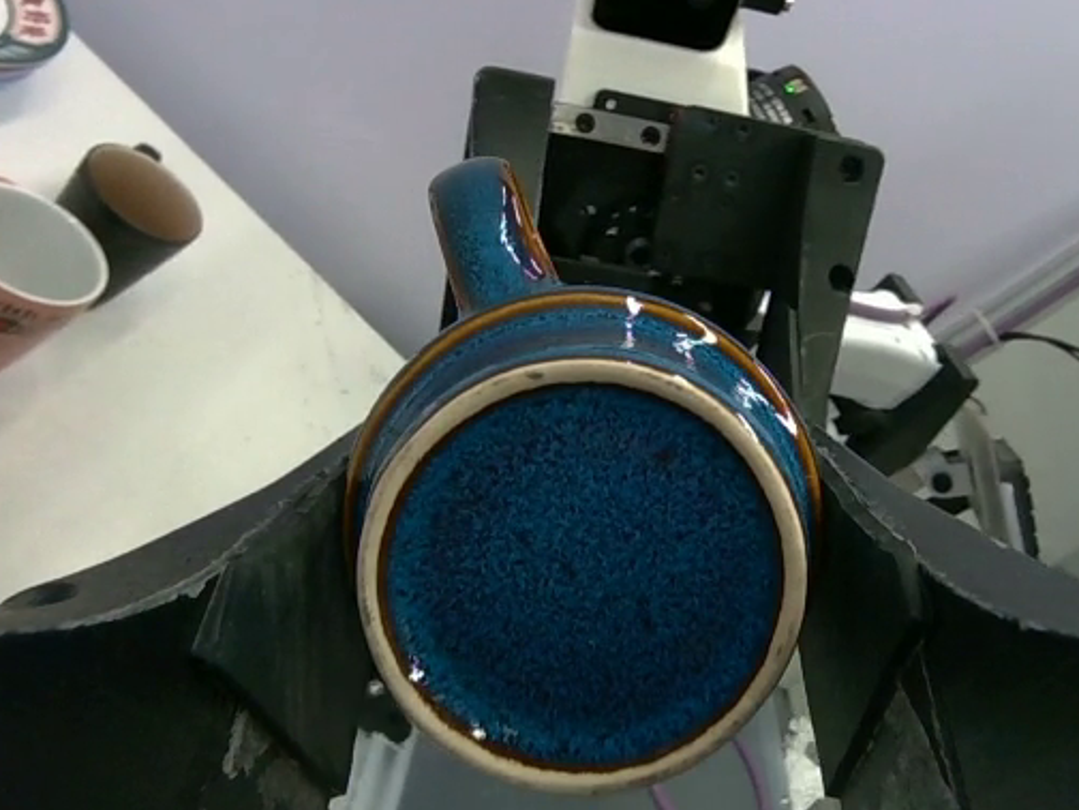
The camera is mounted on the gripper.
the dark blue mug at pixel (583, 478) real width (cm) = 6
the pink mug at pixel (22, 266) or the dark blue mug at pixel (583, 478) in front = dark blue mug
